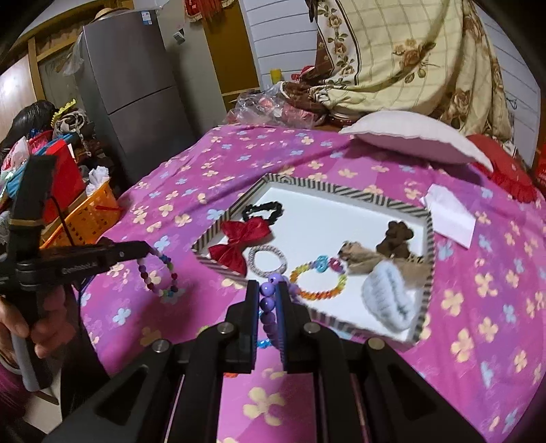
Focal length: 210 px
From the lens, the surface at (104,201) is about 45.0 cm away.
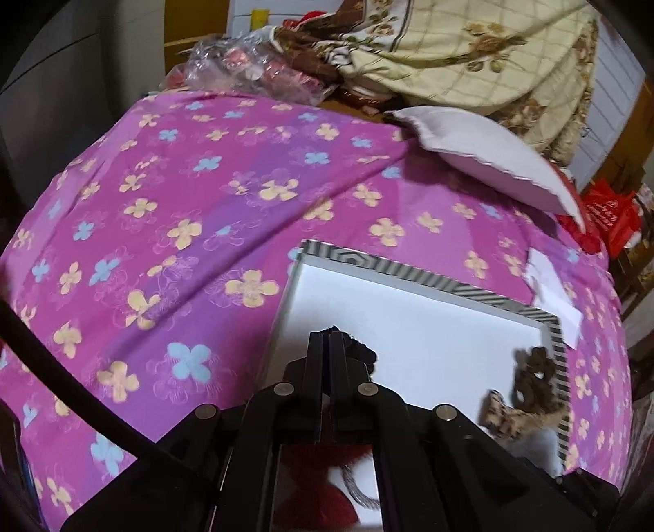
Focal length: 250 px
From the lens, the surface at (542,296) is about 26.5 cm away.
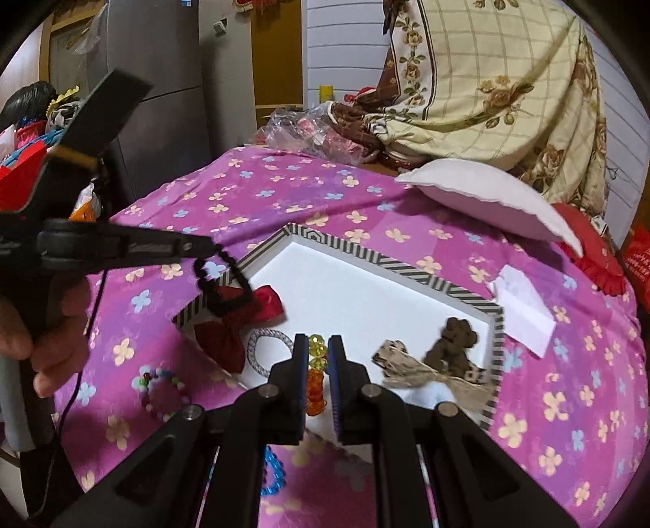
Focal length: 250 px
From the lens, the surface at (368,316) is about 28.9 cm away.
